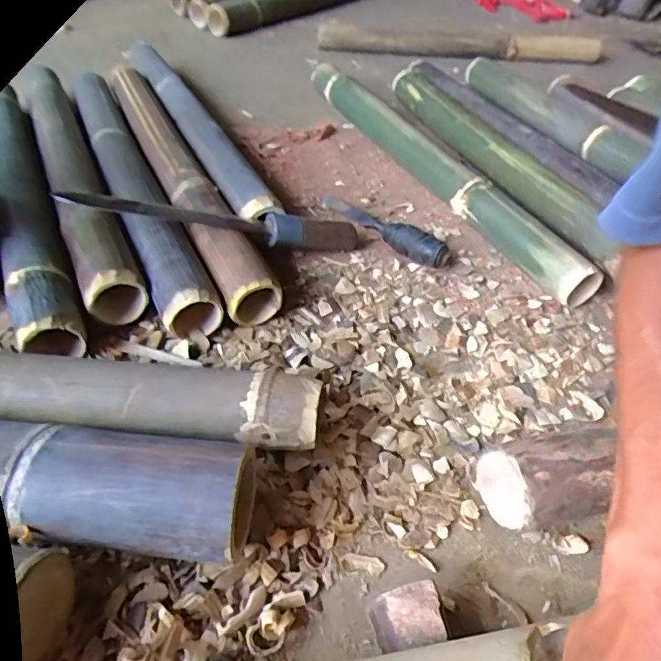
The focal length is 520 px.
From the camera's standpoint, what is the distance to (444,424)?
472 mm

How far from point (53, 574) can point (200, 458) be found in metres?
0.117

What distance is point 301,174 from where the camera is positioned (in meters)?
0.752

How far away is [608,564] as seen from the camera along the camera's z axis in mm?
231

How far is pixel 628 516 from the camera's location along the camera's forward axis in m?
0.234

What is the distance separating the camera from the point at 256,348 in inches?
20.42

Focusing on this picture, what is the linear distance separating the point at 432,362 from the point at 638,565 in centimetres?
31.6

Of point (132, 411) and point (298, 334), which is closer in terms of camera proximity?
point (132, 411)

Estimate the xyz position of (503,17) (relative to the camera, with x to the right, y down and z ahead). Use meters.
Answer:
(0.416, -0.755, 1.250)

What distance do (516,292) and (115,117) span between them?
0.634 meters

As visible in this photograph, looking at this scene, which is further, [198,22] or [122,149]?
[198,22]

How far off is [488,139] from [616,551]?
24.97 inches

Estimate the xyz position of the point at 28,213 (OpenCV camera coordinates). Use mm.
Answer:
(-340, -132, 583)

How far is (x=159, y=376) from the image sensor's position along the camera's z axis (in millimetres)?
403

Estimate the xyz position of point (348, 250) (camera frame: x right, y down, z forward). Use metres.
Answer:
(0.021, -0.096, 0.623)

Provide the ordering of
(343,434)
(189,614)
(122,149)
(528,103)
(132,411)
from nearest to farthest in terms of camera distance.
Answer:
(189,614) < (132,411) < (343,434) < (122,149) < (528,103)

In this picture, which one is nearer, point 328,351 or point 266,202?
point 328,351

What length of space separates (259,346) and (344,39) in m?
0.894

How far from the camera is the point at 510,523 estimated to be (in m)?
0.388

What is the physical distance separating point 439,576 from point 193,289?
325 millimetres

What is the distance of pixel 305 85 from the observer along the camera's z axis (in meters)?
0.988

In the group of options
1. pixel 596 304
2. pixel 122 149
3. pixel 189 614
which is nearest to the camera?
pixel 189 614

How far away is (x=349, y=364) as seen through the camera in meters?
0.507
